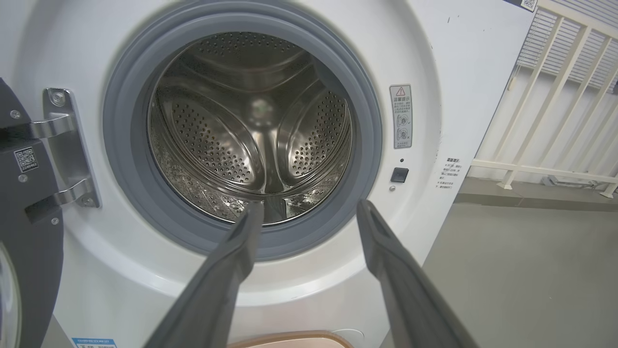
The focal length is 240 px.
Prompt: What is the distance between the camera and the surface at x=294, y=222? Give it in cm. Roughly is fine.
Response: 43 cm

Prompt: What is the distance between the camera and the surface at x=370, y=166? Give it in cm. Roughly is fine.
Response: 34 cm

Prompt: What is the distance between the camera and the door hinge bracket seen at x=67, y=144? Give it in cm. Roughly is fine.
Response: 25 cm

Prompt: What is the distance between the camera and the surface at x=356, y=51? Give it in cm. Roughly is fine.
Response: 27 cm

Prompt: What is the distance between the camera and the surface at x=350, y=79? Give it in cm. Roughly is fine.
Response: 28 cm

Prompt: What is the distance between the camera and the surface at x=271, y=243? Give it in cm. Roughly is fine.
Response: 39 cm

